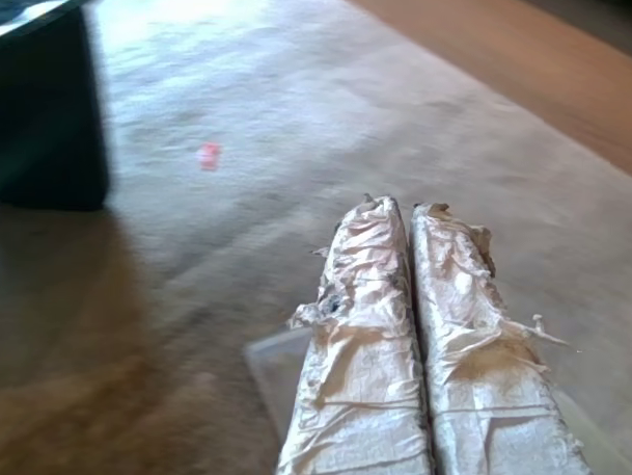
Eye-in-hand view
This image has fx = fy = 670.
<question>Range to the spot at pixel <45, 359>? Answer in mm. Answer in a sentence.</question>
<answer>The estimated depth of the spot at pixel <45, 359> from the camera is 863 millimetres.</answer>
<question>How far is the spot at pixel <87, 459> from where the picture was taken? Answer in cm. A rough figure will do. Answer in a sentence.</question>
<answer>The range from the camera to the spot at pixel <87, 459> is 77 centimetres.</answer>
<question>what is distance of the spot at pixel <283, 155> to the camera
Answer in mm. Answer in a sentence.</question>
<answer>The distance from the camera to the spot at pixel <283, 155> is 1134 millimetres.</answer>
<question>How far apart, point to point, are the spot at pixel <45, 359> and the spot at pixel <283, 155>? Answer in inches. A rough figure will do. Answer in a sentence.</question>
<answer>Measured in 3D, the distance from the spot at pixel <45, 359> to the spot at pixel <283, 155> is 19 inches.</answer>
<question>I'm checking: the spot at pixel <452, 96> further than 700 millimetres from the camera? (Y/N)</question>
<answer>Y</answer>
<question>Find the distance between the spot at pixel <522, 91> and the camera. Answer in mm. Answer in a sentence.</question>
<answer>The spot at pixel <522, 91> sits 1251 millimetres from the camera.</answer>
